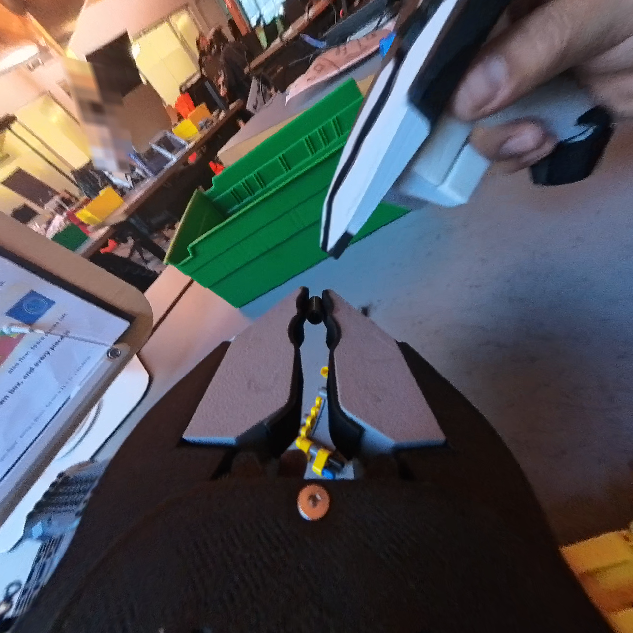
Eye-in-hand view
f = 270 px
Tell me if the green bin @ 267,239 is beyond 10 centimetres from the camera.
Yes.
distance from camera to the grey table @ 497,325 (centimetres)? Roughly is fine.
About 18 centimetres.
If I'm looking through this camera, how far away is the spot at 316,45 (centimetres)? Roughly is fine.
About 79 centimetres.
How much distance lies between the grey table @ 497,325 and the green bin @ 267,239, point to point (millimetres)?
About 223 millimetres.
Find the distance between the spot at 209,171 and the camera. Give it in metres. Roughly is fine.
About 2.25 metres.
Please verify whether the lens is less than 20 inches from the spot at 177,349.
Yes.
